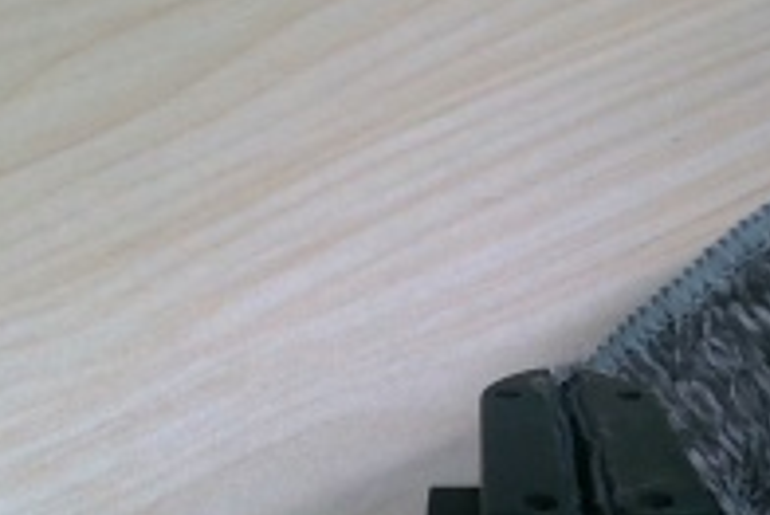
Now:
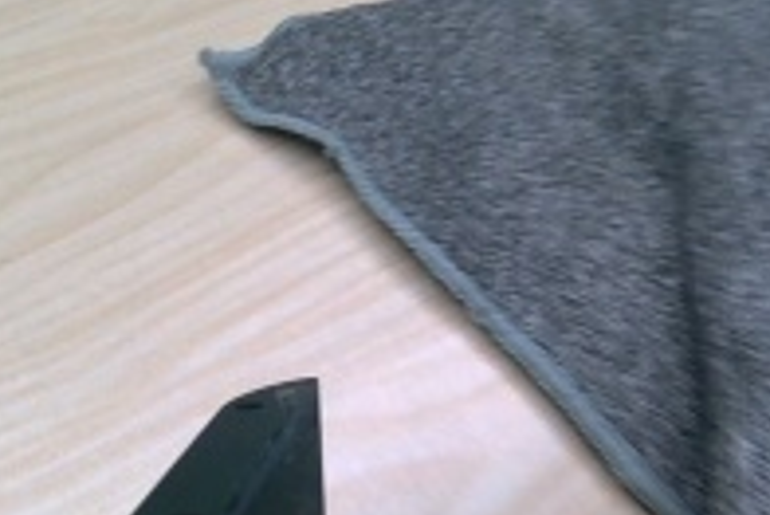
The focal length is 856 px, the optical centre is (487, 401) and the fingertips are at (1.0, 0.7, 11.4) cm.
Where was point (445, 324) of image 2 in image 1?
[529, 299]
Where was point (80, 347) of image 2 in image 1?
[84, 293]
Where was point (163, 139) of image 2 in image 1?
[204, 29]
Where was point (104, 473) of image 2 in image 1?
[103, 458]
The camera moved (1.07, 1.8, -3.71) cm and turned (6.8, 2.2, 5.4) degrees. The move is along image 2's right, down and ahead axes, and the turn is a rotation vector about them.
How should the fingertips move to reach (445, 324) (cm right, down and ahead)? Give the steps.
In image 1: (529, 299)
Lens distortion: small
Corrected for the turn = (529, 299) rotated by (-6.8, -2.2, -5.4) degrees = (491, 399)
Disparity in y = 399 - 324 = 75 px
Pixels from centre = 399 - 401 = -2 px
Depth = (focal length · move down - pixels from centre · move ahead) / disparity = (856 · 1.8 - (-2) · (-3.71)) / 75 = (1540.8 - 7.42) / 75 = 1533.38 / 75 = 20.4 cm
Right of the camera = (x - centre x) · depth / focal length = (445 - 487) · 20.4 / 856 = -1.0 cm
Down from the camera = (y - centre y) · depth / focal length = (324 - 401) · 20.4 / 856 = -1.8 cm
Offset = (right, down, depth) - fingertips = (-1.0, -1.8, 20.4) - (1.0, 0.7, 11.4) = (-2.0, -2.5, 9.0) cm
Between the fingers? no
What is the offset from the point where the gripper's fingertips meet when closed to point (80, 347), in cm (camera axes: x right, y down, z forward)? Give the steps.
In image 1: (84, 293)
Lens distortion: small
Corrected for the turn = (84, 293) rotated by (-6.8, -2.2, -5.4) degrees = (42, 434)
Disparity in y = 434 - 347 = 87 px
Pixels from centre = 434 - 401 = 33 px
Depth = (focal length · move down - pixels from centre · move ahead) / disparity = (856 · 1.8 - 33 · (-3.71)) / 87 = (1540.8 - (-122.43)) / 87 = 1663.23 / 87 = 19.1 cm
Right of the camera = (x - centre x) · depth / focal length = (80 - 487) · 19.1 / 856 = -9.1 cm
Down from the camera = (y - centre y) · depth / focal length = (347 - 401) · 19.1 / 856 = -1.2 cm
Offset = (right, down, depth) - fingertips = (-9.1, -1.2, 19.1) - (1.0, 0.7, 11.4) = (-10.1, -1.9, 7.7) cm
Between the fingers? no
